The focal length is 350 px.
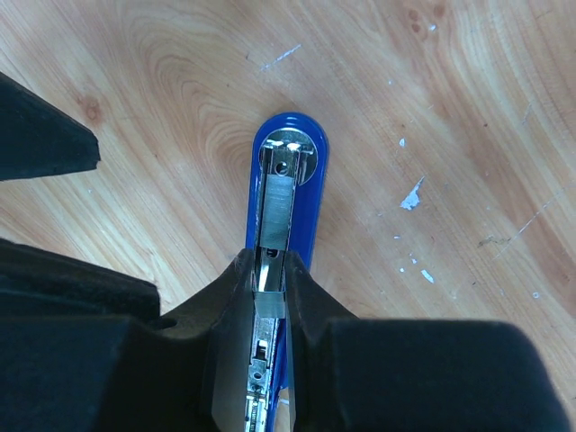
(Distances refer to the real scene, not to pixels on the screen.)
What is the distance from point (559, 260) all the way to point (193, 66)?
205 millimetres

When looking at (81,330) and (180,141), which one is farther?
(180,141)

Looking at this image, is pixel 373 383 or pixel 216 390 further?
pixel 216 390

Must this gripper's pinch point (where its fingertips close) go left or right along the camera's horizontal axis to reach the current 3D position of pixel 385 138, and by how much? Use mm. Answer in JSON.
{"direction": "right", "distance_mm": 55}

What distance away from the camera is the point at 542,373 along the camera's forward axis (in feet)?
0.102

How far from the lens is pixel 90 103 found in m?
0.185

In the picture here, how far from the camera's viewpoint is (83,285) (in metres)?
0.062

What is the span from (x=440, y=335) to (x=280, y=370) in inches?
6.58

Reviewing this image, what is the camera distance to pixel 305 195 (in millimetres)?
168

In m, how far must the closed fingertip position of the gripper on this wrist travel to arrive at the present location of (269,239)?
0.011

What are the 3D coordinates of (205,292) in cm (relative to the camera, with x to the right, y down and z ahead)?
(-2.2, 2.2, 9.7)

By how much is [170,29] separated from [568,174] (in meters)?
0.202

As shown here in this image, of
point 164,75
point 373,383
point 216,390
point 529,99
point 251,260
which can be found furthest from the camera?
point 164,75

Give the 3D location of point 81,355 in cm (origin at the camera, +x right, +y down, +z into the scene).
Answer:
(-1.8, 1.3, 3.1)

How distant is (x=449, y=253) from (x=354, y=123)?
8.2cm

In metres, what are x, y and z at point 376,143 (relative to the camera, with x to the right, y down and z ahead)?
(0.044, -0.034, 0.170)

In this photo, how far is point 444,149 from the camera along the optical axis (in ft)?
0.545

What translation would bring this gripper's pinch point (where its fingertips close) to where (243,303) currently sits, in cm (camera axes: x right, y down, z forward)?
(-0.5, 0.6, -5.1)

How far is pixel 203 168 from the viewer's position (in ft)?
0.608

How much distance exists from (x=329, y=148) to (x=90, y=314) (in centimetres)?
13.3

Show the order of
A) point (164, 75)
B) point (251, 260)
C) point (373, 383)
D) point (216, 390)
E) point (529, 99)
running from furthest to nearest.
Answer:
point (164, 75) > point (529, 99) > point (251, 260) > point (216, 390) > point (373, 383)

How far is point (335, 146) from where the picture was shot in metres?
0.173

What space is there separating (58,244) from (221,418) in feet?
0.611

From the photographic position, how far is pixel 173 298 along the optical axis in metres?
0.207

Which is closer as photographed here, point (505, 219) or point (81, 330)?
point (81, 330)

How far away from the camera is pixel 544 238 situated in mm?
169

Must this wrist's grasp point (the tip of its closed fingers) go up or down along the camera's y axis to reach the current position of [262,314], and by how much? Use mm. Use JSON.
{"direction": "down", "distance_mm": 29}
